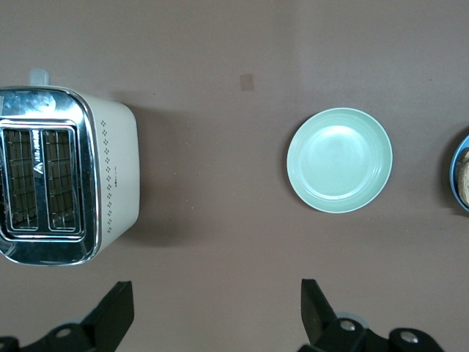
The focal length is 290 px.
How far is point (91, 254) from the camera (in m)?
0.401
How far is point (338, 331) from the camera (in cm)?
10.2
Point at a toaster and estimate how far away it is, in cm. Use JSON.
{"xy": [64, 149], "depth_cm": 41.0}
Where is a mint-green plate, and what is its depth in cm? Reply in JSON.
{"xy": [339, 158], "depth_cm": 54.8}
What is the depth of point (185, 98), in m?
0.539
